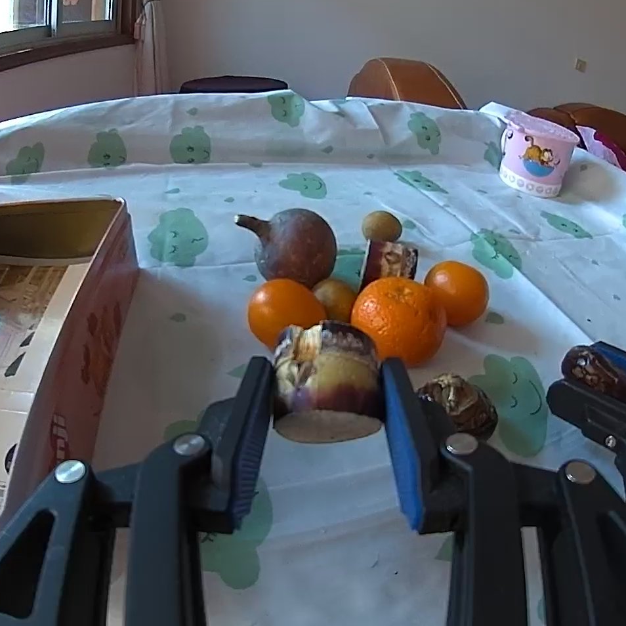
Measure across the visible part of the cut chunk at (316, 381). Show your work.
Physical size ≈ 2.8 cm
Edges: (277, 381), (378, 381)
Size in pixels = 378 - 277 = 101 px
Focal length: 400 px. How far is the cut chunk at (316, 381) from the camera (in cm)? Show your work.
Distance from the camera = focal length · physical size / size in pixels = 400 · 2.8 / 101 = 11.1 cm
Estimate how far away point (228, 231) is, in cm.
28.0
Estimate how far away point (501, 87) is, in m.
2.305
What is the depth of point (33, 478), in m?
0.081
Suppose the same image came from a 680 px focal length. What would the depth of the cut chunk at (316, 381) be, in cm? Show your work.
Distance from the camera = focal length · physical size / size in pixels = 680 · 2.8 / 101 = 18.9 cm
